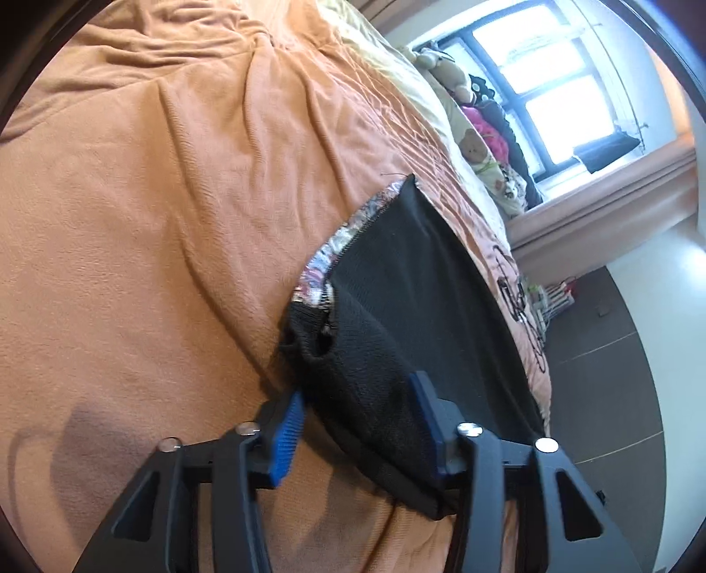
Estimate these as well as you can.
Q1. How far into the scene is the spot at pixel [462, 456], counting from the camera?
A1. 6.8cm

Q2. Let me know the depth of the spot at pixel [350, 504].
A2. 12.3cm

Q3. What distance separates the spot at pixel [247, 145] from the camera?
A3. 16.7cm

